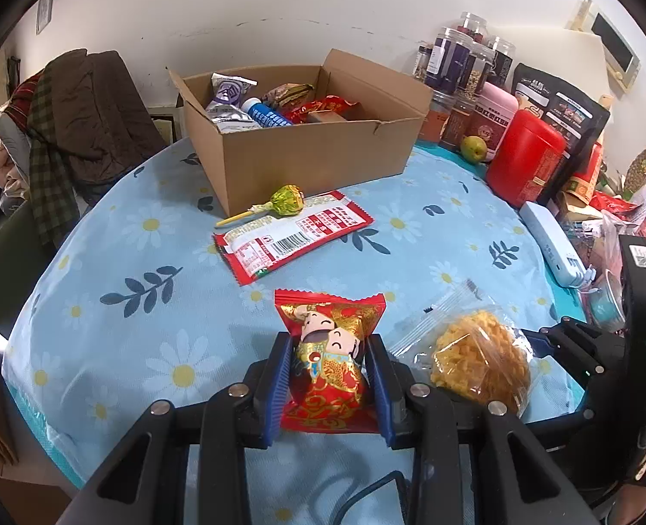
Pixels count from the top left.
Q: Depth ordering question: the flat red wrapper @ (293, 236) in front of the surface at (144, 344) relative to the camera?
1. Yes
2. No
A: 2
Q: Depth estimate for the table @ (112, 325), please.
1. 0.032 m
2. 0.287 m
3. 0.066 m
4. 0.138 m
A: 4
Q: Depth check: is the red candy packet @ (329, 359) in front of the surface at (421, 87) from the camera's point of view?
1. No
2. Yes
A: 2
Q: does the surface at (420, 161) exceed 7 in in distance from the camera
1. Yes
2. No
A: 1
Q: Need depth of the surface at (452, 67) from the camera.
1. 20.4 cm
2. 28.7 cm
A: 2
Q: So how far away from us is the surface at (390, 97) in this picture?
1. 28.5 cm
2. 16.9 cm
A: 1
